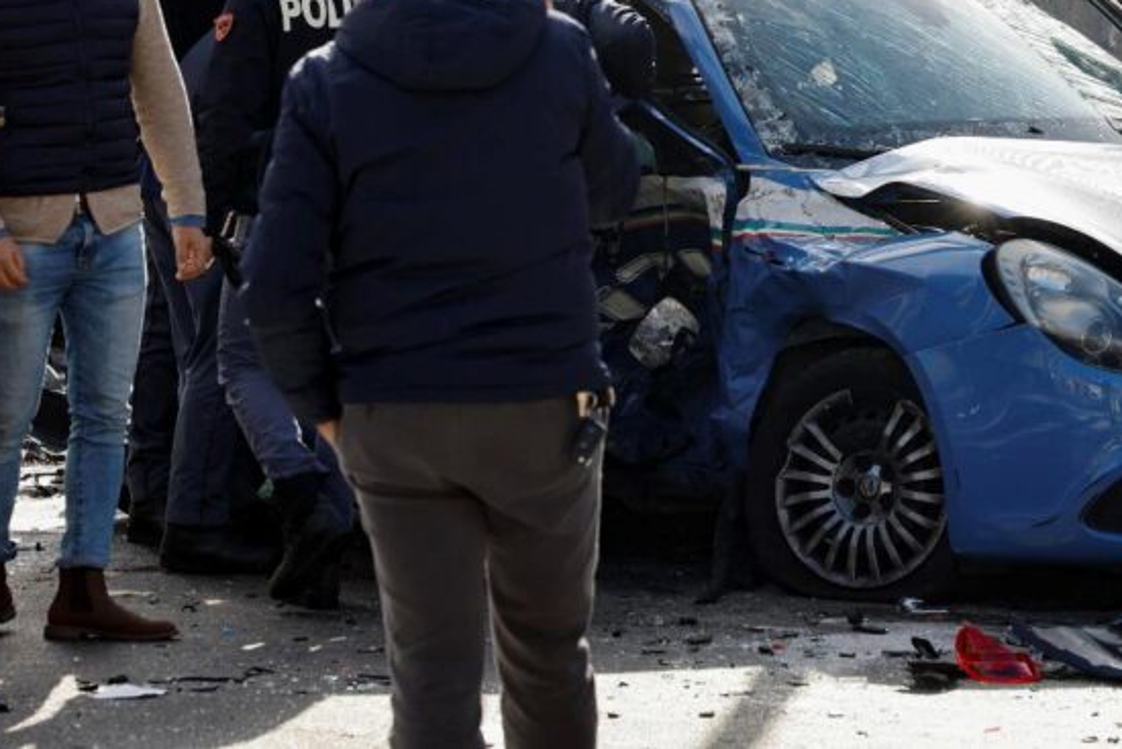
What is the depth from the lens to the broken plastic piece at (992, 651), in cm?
1148.9
